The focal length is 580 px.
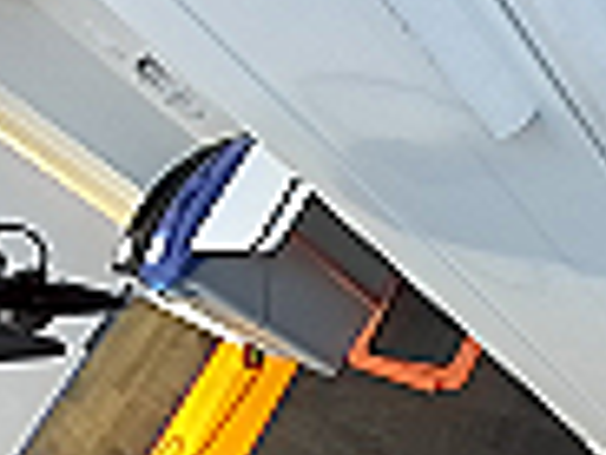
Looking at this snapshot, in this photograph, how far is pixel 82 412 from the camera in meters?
3.100

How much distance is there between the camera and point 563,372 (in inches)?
31.58

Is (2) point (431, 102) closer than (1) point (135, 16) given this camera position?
Yes

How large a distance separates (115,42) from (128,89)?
0.580 feet

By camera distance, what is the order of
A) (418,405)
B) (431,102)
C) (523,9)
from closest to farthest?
(523,9) < (431,102) < (418,405)

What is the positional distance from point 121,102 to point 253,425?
115.0 cm

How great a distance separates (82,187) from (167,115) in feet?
1.349

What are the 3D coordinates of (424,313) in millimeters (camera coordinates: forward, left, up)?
(1648, -359, -251)

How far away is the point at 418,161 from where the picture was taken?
1.745 feet

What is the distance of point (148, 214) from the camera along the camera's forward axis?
1967 millimetres

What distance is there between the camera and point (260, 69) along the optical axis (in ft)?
1.816

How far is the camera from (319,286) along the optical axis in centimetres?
170.8

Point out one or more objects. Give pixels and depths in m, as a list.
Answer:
- handles (490, 69): 0.370 m
- yellow floor marker (214, 431): 2.045 m

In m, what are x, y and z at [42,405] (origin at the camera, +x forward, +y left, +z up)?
(2.111, 0.893, -0.623)

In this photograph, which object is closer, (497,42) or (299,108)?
(497,42)

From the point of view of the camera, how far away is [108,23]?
1.795 meters

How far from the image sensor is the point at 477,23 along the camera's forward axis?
1.172 ft

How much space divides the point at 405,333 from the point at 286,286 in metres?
0.374
